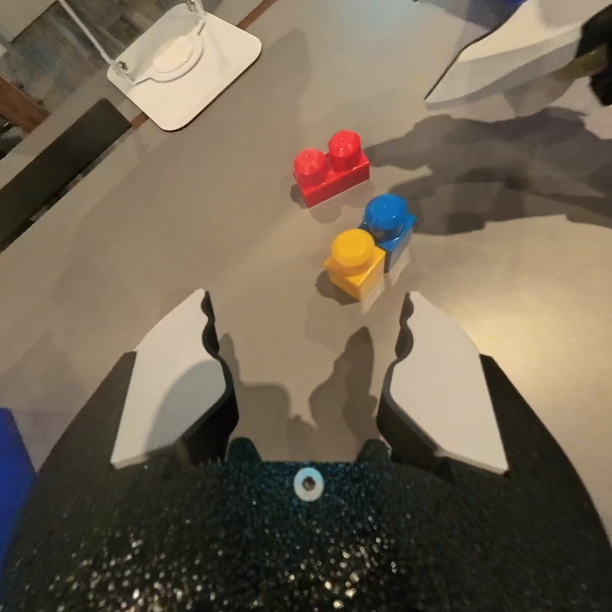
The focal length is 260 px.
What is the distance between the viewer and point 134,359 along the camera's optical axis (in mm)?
82

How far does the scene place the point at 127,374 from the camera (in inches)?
3.02

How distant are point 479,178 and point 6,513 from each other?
465 millimetres

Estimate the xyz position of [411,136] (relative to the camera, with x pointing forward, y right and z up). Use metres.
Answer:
(0.243, 0.099, 0.160)

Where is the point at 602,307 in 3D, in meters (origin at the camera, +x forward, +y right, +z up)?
(0.172, 0.199, -0.001)

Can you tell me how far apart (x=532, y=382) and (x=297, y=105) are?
339 millimetres

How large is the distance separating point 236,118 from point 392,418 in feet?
1.19

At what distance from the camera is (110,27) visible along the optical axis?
6.207 feet

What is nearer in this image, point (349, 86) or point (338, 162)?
point (338, 162)

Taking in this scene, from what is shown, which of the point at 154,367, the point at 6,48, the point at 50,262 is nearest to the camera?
the point at 154,367

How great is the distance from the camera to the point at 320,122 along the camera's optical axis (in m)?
0.27

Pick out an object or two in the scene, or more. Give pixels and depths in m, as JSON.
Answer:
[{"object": "yellow one-stud block", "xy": [356, 265], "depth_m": 0.163}, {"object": "grey table", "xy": [165, 265], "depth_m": 0.270}, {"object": "blue one-stud block", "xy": [389, 225], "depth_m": 0.164}, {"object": "red two-stud block", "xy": [331, 172], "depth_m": 0.230}]

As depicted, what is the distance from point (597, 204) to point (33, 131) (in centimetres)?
70.5

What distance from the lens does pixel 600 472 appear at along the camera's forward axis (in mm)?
150

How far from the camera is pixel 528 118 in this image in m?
0.22

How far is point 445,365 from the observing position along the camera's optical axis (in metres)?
0.08

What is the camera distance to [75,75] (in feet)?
5.96

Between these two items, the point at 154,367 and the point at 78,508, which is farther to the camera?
the point at 154,367
